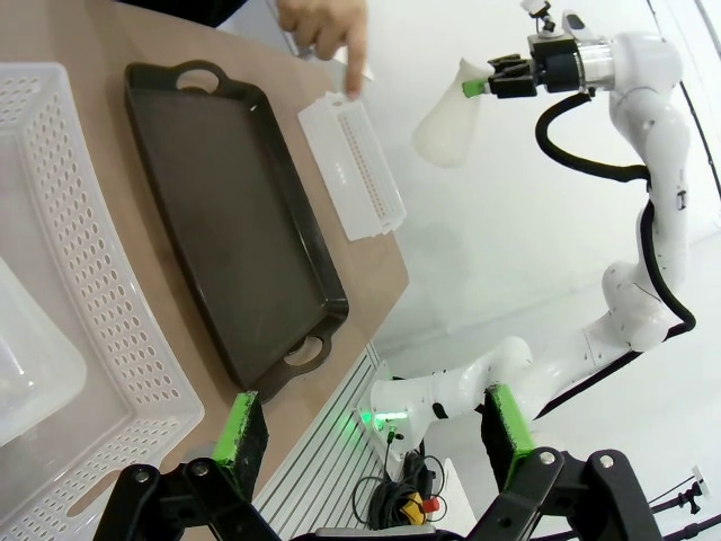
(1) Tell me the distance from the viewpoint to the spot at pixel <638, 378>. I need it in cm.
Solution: Approx. 149 centimeters
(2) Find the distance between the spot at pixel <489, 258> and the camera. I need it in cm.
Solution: Approx. 170 centimeters
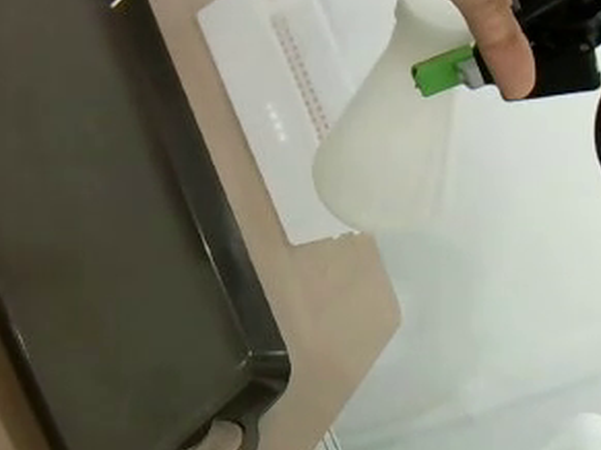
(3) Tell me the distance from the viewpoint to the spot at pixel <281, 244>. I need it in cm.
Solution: Approx. 77 centimeters
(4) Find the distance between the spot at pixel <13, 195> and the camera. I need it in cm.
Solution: Approx. 43 centimeters
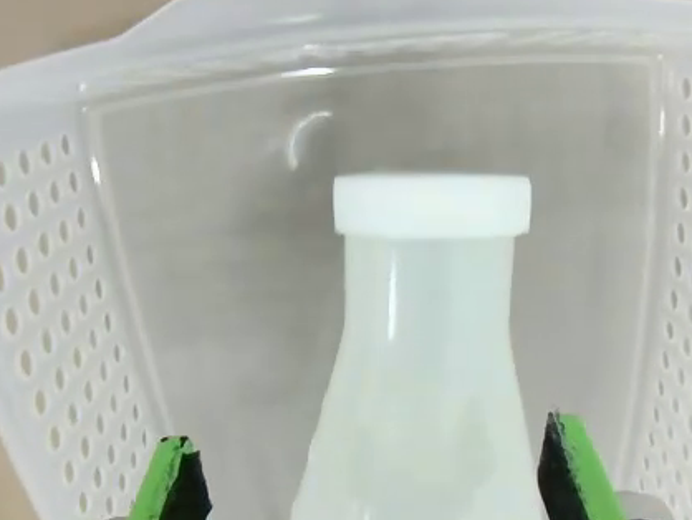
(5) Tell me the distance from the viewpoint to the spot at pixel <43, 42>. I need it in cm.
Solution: Approx. 17 centimeters
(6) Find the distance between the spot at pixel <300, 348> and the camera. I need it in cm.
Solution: Approx. 21 centimeters
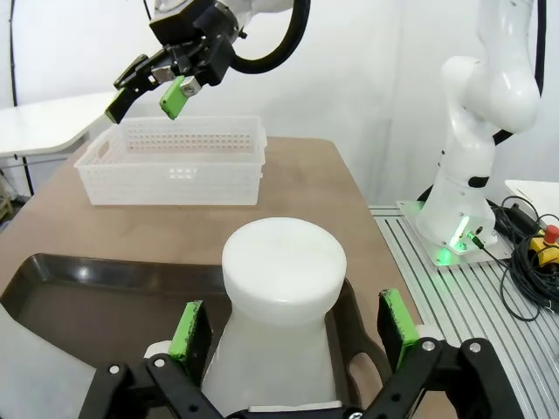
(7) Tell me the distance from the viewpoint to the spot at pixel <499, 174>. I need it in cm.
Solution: Approx. 140 centimeters
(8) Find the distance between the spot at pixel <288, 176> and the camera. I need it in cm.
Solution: Approx. 55 centimeters
